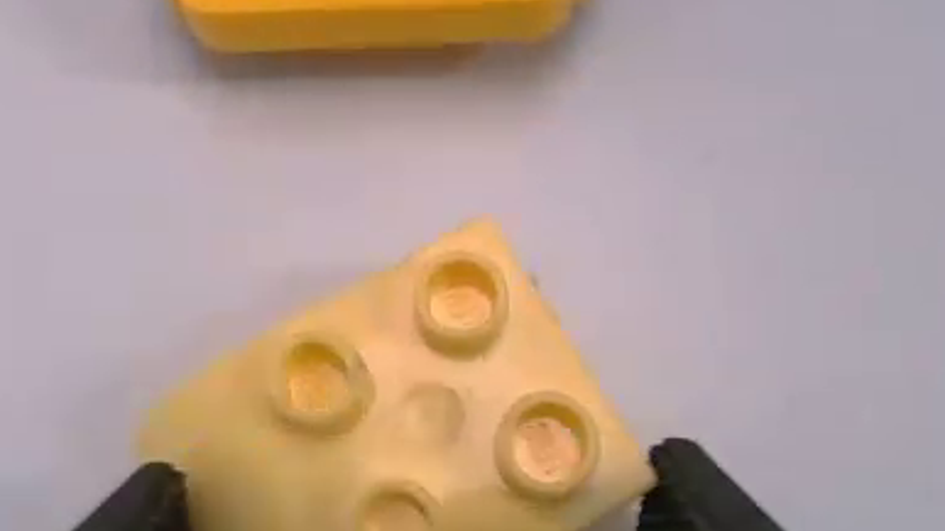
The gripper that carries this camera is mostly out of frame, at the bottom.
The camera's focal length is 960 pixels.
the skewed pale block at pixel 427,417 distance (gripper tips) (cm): 1
